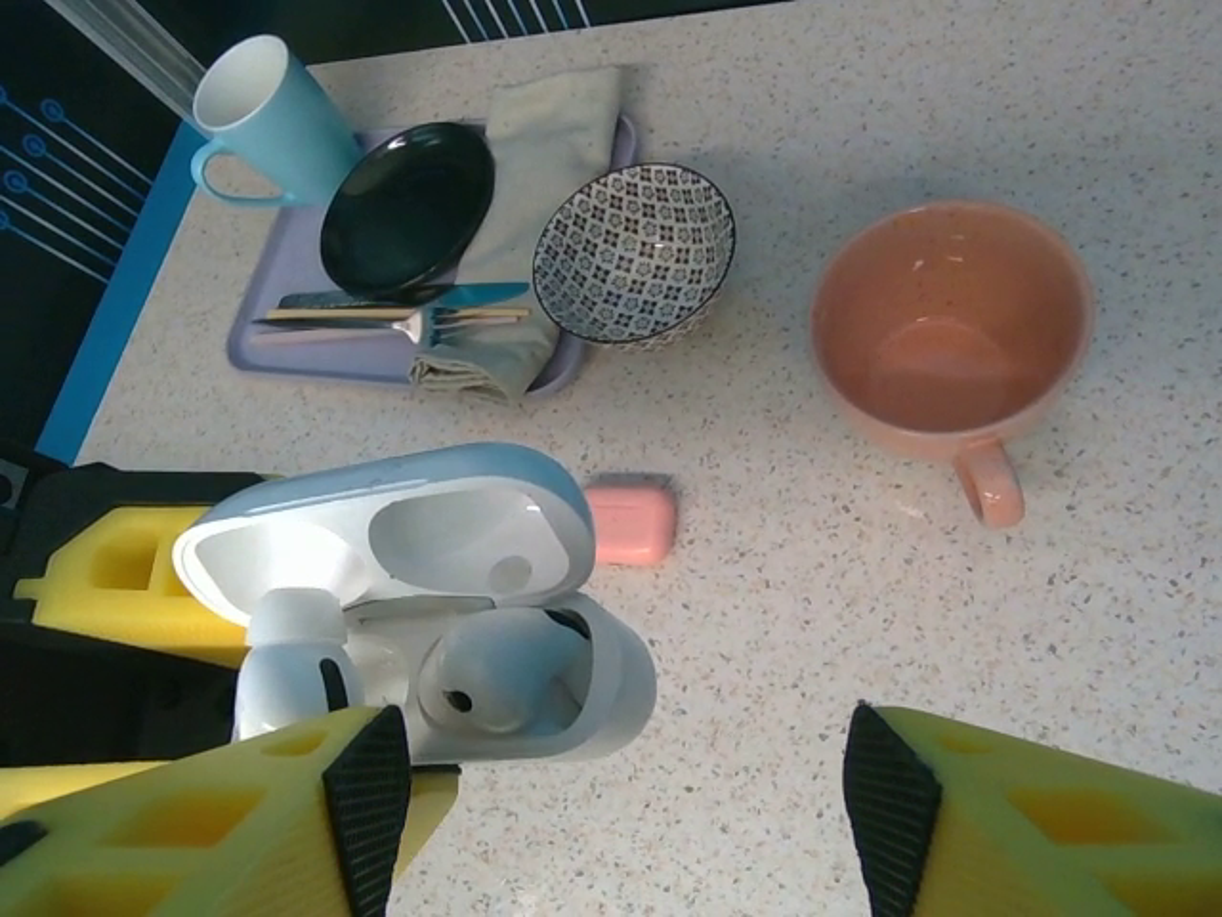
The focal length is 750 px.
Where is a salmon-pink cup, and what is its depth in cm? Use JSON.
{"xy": [951, 316], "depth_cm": 38.9}
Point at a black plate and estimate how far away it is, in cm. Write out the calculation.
Location: (405, 214)
Edges: (354, 293), (461, 126)
Span in the image = √((461 - 354)² + (293 - 126)²) = 198 px
True span ≈ 14.8 cm
Depth = focal length × true span / span in the image = 750 × 14.8 / 198 = 56.1 cm
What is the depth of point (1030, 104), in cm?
42.9
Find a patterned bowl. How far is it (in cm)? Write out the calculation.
Location: (634, 256)
Edges: (591, 341), (678, 167)
Span in the image = √((678 - 591)² + (341 - 167)²) = 195 px
True span ≈ 11.0 cm
Depth = focal length × true span / span in the image = 750 × 11.0 / 195 = 42.3 cm
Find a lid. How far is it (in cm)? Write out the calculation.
Location: (482, 520)
Edges: (175, 548), (590, 518)
Span in the image = √((590 - 175)² + (548 - 518)²) = 416 px
True span ≈ 5.6 cm
Depth = focal length × true span / span in the image = 750 × 5.6 / 416 = 10.1 cm
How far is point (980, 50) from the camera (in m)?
0.452
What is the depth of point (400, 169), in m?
0.566
